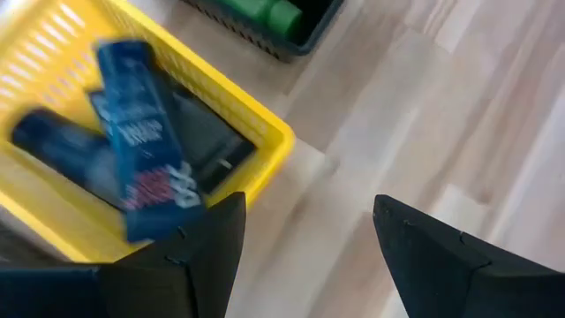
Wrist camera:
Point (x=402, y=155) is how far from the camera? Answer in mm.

around 208 millimeters

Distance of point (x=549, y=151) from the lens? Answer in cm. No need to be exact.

around 21 centimeters

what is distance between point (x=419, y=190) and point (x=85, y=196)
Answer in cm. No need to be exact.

around 22 centimeters

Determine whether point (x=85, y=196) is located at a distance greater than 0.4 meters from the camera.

no

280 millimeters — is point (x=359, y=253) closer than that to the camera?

yes

